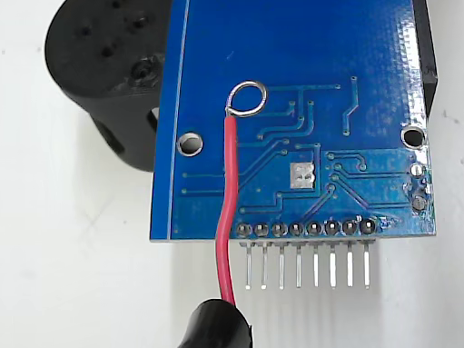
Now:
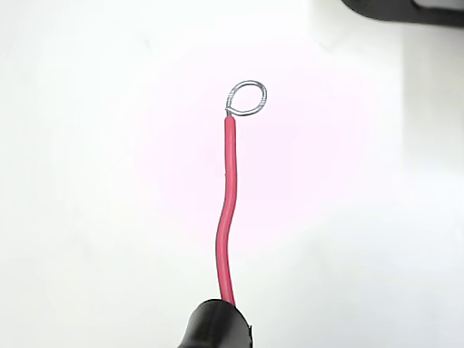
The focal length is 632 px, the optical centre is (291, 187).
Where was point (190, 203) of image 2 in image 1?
out of view
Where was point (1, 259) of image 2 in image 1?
out of view
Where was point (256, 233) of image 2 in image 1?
out of view
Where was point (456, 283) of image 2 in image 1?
out of view
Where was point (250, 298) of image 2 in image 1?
out of view
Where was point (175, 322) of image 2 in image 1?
out of view
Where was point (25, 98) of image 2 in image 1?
out of view
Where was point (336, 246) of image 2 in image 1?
out of view
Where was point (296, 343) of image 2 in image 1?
out of view
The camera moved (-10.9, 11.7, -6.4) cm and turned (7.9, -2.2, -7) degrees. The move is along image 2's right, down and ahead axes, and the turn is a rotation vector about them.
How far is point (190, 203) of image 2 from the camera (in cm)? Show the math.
Same point in image 1: out of view, so can't triangulate
Depth by eye ≈ 30.3 cm
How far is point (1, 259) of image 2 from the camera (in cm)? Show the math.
Same point in image 1: out of view, so can't triangulate
Depth by eye ≈ 29.6 cm
